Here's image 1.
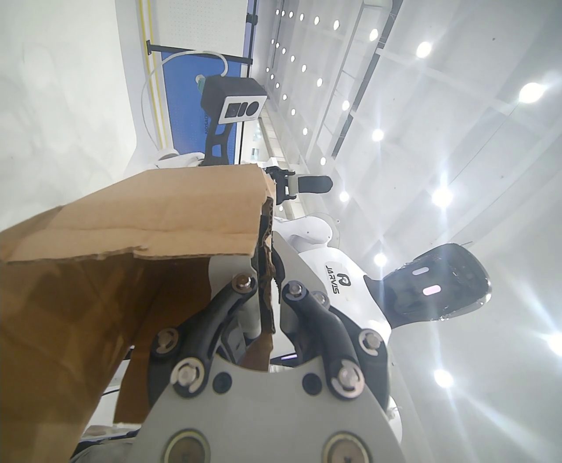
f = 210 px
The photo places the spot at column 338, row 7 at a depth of 15ft.
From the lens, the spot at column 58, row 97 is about 1ft away.
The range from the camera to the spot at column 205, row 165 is 1ft.
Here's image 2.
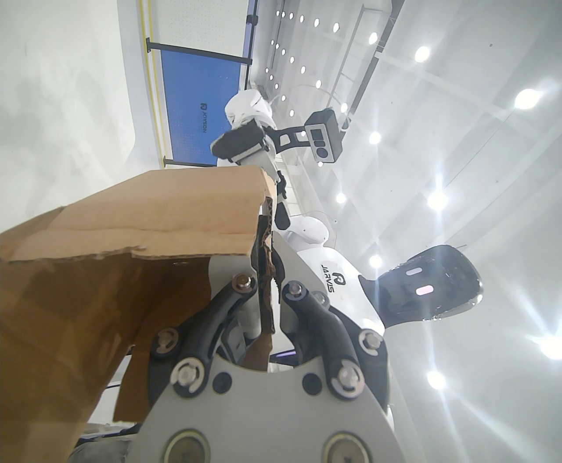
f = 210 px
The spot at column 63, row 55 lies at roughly 1ft from the camera.
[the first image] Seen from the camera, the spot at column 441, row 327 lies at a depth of 11ft.
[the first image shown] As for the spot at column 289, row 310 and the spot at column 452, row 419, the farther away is the spot at column 452, row 419.
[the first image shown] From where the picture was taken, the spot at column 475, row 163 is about 10ft away.
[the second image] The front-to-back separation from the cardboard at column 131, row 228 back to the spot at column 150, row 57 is 7ft.
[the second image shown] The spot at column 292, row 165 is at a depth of 23ft.
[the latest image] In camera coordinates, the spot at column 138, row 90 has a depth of 7ft.
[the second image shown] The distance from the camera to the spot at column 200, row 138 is 10ft.
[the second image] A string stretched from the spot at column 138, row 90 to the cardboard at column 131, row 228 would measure 9ft.
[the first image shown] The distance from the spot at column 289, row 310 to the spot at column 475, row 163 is 15ft.
